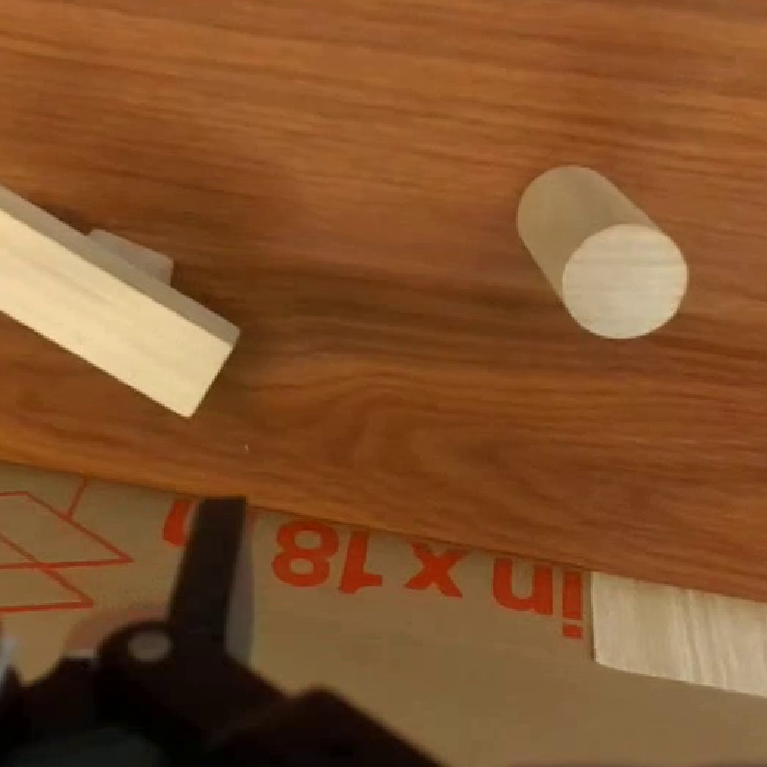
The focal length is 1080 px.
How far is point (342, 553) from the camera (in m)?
0.389
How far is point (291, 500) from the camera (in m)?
0.393
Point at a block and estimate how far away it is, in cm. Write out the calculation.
Location: (14, 252)
Opposite edges: (54, 341), (108, 246)
Apparent span = sqrt((108 - 54)**2 + (341 - 246)**2) = 109 px
Real span ~ 3.3 cm
Depth = focal length * real span / apparent span = 1080 * 3.3 / 109 = 32.7 cm
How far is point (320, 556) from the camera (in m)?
0.387
